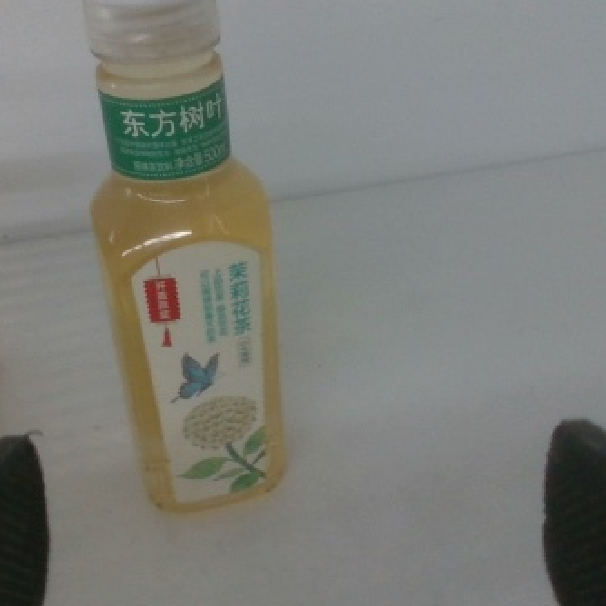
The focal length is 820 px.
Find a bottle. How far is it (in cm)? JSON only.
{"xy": [180, 209], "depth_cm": 26.3}
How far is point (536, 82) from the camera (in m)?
0.549
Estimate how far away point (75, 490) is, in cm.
35.0
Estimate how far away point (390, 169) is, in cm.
56.6
